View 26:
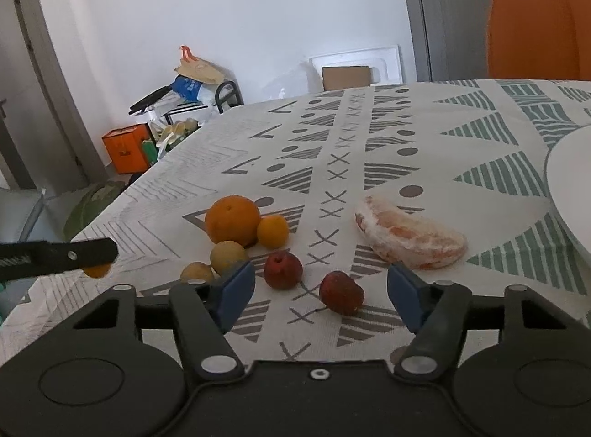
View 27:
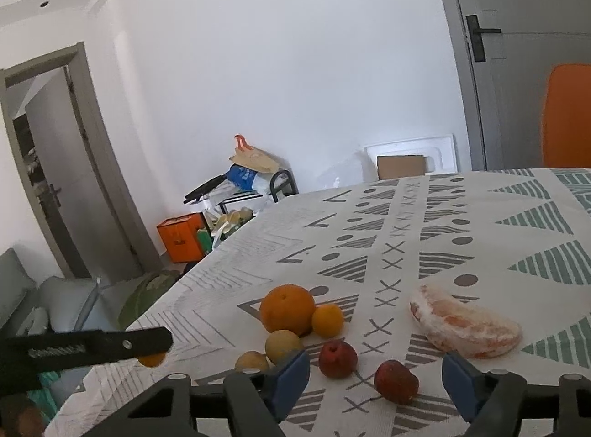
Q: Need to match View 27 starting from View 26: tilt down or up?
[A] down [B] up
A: [B] up
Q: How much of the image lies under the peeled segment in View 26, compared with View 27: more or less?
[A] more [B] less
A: [A] more
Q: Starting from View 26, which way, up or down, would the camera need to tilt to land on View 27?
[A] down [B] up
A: [B] up
